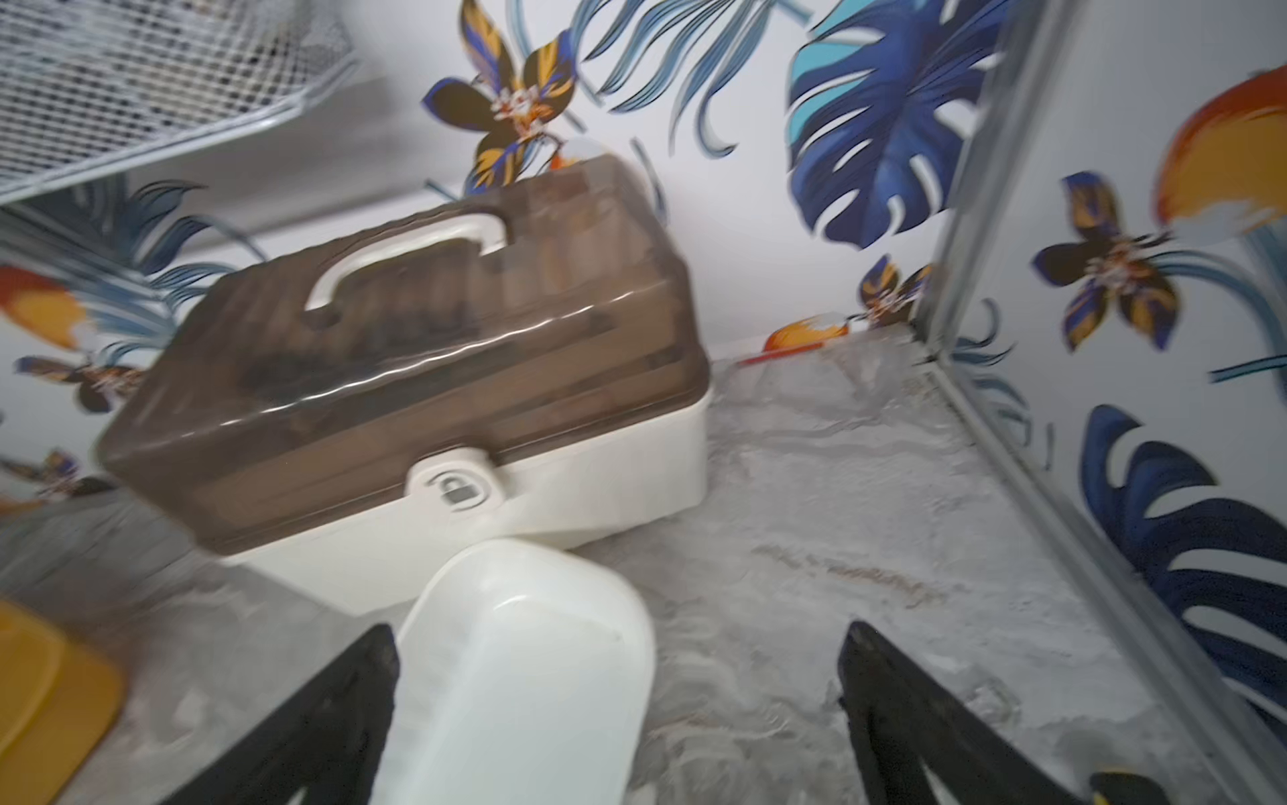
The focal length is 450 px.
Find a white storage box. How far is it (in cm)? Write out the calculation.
Pixel: (436, 384)
Opposite edges: (138, 493), (692, 317)
Size in the image = sqrt((692 - 138)^2 + (493 - 317)^2) = 581 px
Actual size: about 29.6 cm
Depth = focal length * actual size / size in the image = 450 * 29.6 / 581 = 22.9 cm
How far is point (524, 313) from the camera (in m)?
0.227
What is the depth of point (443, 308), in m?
0.244
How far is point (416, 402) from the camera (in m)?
0.232
